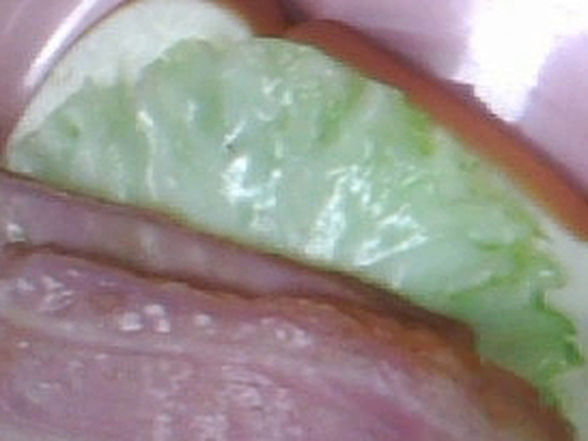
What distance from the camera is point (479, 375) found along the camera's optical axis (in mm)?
163

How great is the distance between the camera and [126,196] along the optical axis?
0.187 meters

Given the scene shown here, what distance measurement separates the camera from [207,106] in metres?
0.178

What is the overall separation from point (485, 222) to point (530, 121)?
0.025 metres

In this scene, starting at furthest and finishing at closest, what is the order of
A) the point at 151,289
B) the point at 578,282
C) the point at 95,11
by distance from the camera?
the point at 95,11
the point at 151,289
the point at 578,282

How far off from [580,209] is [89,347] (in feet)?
0.283

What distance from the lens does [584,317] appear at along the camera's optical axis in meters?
0.163

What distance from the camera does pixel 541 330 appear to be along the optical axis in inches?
6.48

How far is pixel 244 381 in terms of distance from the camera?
0.178 meters

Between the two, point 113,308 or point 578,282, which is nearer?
point 578,282

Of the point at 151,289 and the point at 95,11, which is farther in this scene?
the point at 95,11

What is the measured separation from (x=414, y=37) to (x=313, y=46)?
0.022m

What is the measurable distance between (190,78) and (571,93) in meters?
0.063

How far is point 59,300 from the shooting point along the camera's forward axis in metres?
0.191

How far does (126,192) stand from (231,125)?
0.023m

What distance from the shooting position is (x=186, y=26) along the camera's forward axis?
0.600 ft

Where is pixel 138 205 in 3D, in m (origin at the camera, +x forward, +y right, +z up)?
(0.186, -0.025, 0.002)

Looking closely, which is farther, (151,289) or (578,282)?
(151,289)

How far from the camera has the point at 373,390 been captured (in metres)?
0.168

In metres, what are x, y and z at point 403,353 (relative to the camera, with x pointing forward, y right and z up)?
(0.166, 0.017, -0.021)

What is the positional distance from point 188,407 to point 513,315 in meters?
0.057

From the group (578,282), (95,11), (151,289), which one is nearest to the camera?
(578,282)

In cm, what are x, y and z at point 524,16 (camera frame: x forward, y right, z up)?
(17.8, 3.8, 3.4)
